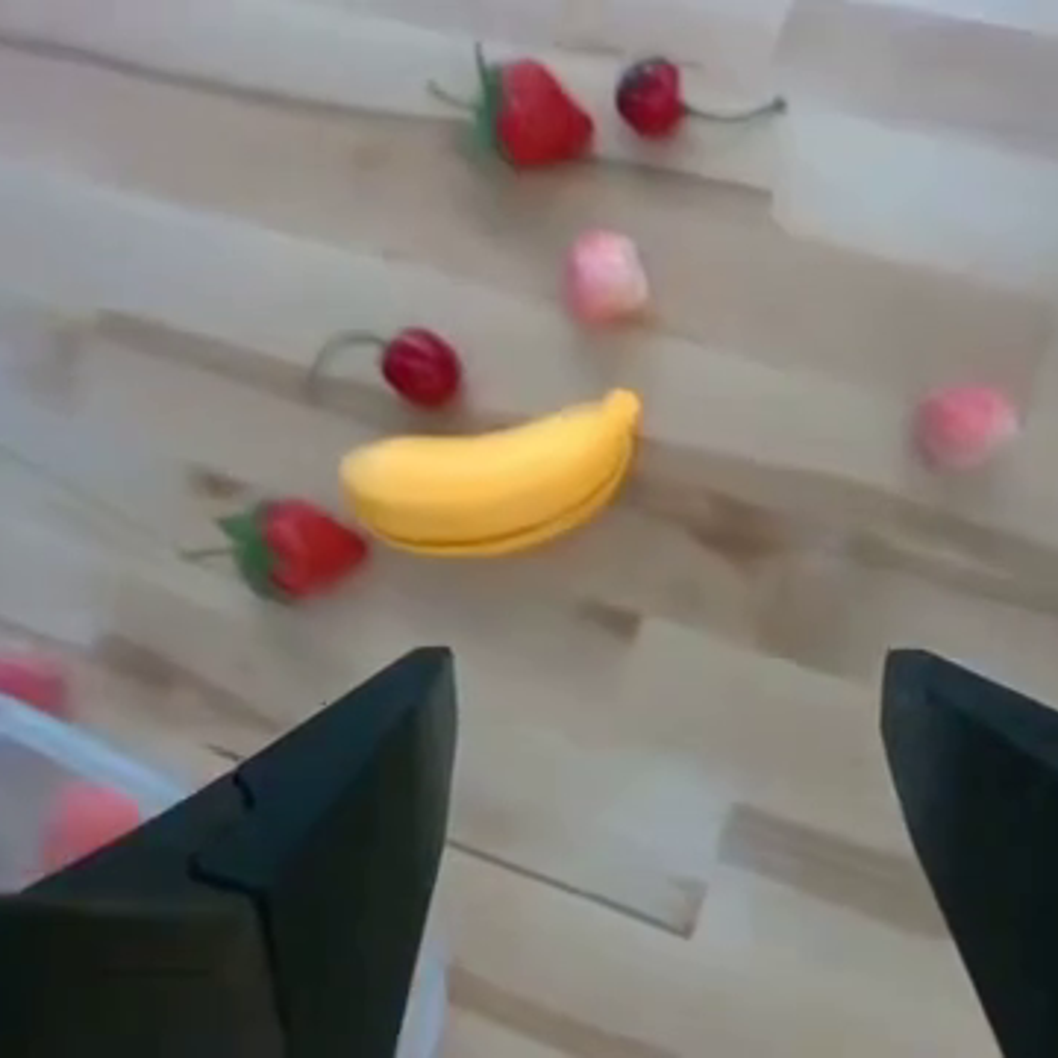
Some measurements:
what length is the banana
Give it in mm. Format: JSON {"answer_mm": 87}
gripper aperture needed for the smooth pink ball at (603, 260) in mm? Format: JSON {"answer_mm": 24}
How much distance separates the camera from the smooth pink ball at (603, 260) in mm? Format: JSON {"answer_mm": 296}
